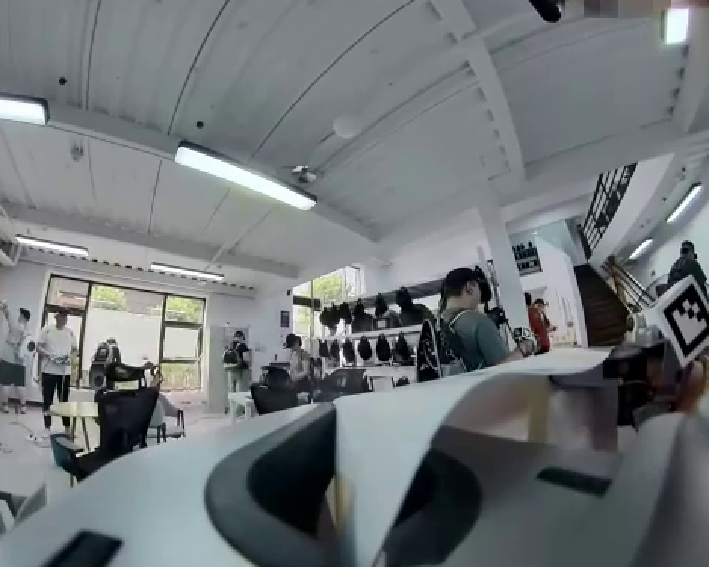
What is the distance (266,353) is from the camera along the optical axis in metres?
4.576

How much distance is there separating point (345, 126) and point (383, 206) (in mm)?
1426

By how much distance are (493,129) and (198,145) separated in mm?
2298

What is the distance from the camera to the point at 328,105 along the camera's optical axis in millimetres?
1401

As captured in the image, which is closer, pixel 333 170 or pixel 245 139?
pixel 245 139

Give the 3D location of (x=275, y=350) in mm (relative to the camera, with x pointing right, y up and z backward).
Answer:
(-1746, -1495, -4770)

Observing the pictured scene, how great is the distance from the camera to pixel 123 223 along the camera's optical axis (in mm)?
2076

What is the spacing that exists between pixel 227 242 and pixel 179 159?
1.874m

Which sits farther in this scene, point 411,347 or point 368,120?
point 411,347

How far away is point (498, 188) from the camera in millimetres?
2215

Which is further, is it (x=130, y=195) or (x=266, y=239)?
(x=266, y=239)

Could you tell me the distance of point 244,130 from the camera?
146.8cm

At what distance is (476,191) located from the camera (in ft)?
7.699

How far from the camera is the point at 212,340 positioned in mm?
3752

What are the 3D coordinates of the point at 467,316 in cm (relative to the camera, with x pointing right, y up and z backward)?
(57.1, -16.3, -109.3)

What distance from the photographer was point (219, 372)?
146.71 inches

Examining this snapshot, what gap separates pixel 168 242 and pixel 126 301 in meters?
1.731
